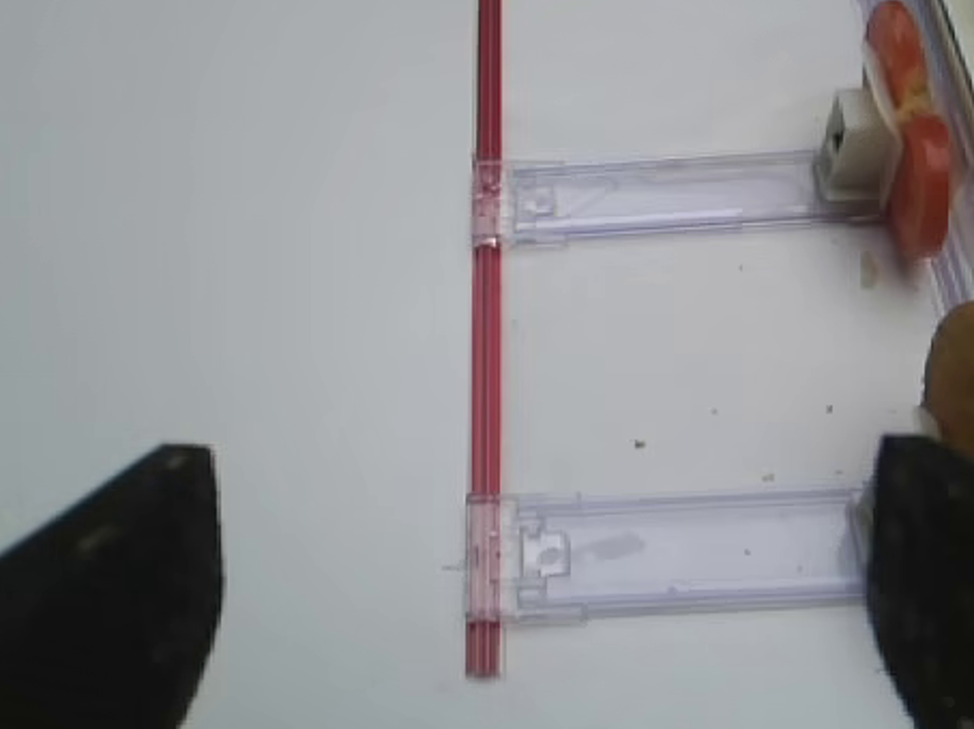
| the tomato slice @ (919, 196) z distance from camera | 33.8 cm |
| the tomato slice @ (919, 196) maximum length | 4.8 cm |
